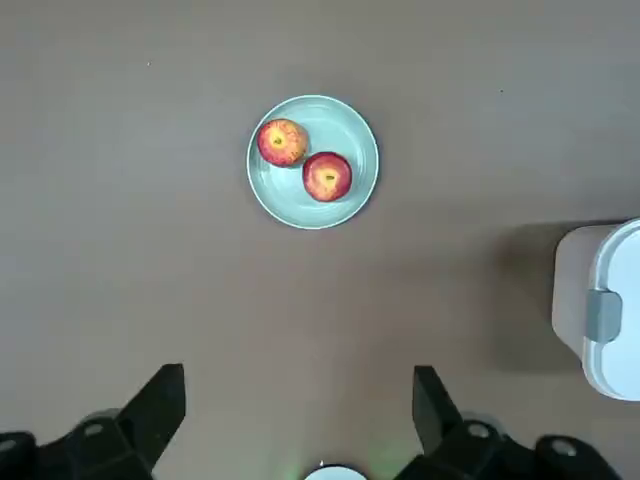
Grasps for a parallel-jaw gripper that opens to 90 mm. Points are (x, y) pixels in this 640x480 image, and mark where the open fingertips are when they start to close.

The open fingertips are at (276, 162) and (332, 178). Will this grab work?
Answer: No

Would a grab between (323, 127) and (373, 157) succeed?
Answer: No

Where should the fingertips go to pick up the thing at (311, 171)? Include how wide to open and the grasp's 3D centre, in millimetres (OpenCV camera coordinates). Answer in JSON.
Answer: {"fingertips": [[316, 147], [336, 205]], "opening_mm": 90, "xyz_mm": [8, -102, 578]}

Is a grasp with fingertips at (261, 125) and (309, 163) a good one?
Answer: No

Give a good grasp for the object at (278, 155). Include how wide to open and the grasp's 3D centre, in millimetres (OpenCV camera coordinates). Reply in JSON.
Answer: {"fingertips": [[270, 170], [297, 116]], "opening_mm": 88, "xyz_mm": [-56, -150, 572]}

